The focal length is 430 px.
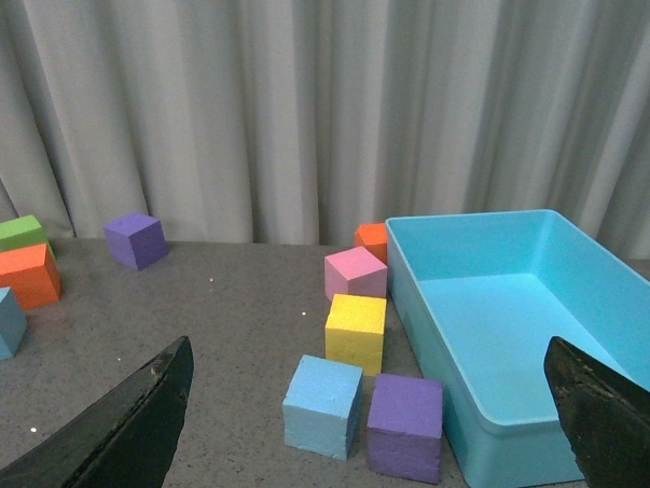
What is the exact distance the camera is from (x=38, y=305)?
0.566 metres

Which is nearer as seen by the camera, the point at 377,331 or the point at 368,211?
the point at 377,331

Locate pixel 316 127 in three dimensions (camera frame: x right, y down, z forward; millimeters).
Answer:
(-13, -175, 650)

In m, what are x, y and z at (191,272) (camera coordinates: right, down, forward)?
(-0.199, 0.042, 0.637)

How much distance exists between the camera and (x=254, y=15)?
57.7 cm

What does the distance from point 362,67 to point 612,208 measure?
462 mm

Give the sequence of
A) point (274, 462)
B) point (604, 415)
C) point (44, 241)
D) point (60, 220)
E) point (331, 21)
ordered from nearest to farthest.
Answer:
point (604, 415)
point (274, 462)
point (331, 21)
point (44, 241)
point (60, 220)

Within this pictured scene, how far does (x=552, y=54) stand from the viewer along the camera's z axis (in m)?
0.584

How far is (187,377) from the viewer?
97mm

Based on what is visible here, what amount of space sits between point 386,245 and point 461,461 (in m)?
0.299

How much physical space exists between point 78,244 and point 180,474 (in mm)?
497

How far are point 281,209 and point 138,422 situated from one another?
62.8cm

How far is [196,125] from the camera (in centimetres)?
61.8

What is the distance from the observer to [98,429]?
6.9cm

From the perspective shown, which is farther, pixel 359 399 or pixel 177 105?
pixel 177 105

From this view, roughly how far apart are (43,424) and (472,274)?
544 millimetres

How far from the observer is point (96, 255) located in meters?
0.679

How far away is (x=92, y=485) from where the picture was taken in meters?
0.065

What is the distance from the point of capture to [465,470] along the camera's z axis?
1.132ft

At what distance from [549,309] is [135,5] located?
67.1cm

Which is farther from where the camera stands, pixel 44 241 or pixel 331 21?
pixel 44 241

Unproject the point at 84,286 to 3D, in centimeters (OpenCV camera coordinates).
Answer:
(-34.4, 6.0, 60.8)

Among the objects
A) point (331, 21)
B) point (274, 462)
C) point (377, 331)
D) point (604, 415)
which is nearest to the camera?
point (604, 415)
